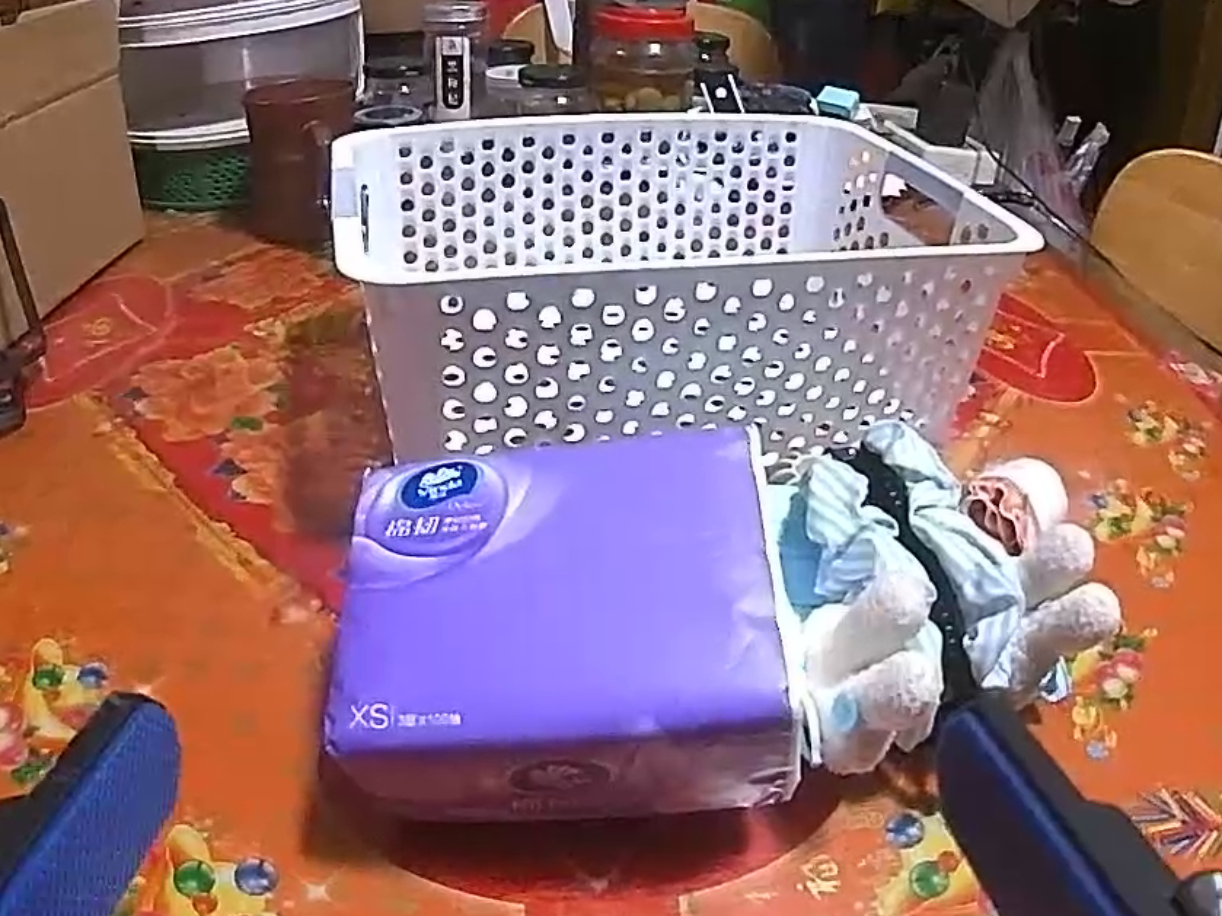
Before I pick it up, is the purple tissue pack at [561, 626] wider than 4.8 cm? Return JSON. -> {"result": true}
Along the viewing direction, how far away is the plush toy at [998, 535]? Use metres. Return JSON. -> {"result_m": 0.28}
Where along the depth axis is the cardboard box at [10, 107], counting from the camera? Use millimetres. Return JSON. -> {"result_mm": 458}
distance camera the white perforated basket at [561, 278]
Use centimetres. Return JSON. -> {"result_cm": 32}
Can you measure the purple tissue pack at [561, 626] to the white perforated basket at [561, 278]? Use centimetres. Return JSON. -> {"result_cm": 14}
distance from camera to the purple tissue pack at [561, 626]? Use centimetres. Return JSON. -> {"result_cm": 22}
